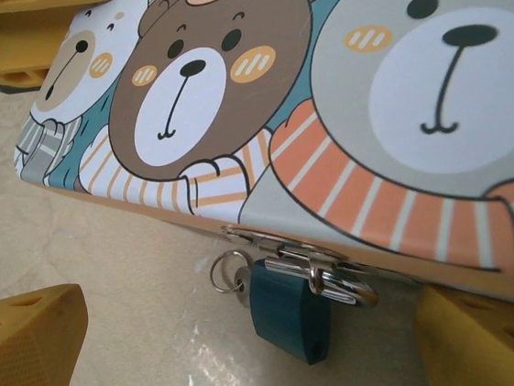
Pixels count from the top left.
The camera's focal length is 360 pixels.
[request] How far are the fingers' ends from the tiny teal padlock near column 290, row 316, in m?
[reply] 0.011 metres
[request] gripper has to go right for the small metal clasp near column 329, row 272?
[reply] yes
